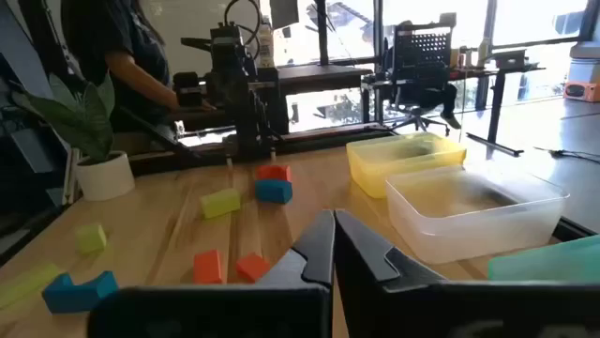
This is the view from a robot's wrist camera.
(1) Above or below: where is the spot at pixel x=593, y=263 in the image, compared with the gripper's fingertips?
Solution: below
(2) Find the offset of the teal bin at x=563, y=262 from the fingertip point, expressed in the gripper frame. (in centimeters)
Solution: 22.2 right, 11.8 down, 13.0 forward
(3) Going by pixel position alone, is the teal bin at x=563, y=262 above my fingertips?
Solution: no
